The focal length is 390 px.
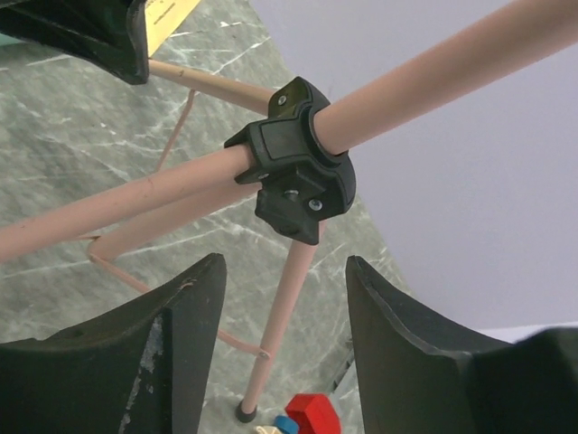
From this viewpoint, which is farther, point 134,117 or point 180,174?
point 134,117

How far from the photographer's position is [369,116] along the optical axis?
14.3cm

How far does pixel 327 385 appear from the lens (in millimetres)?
497

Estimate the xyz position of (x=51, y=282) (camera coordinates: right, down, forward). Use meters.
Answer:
(-0.185, 0.051, 0.307)

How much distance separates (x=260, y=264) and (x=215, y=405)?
160 millimetres

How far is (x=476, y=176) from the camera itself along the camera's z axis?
57.2 centimetres

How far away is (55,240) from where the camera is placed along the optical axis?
0.157 metres

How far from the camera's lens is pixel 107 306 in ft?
1.093

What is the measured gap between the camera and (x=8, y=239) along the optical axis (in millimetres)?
153

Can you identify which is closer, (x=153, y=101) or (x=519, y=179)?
(x=153, y=101)

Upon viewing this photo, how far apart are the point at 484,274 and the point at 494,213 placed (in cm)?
11.4

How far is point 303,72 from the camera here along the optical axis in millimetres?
624

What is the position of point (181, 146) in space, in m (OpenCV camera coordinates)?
(-0.119, -0.078, 0.434)

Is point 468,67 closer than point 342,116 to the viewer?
Yes

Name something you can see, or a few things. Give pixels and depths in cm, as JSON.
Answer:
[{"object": "hub", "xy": [296, 157], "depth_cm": 15.3}]

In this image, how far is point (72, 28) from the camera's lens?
0.532ft

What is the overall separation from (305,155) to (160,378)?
98 mm

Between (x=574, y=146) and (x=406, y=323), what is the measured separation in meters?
0.548
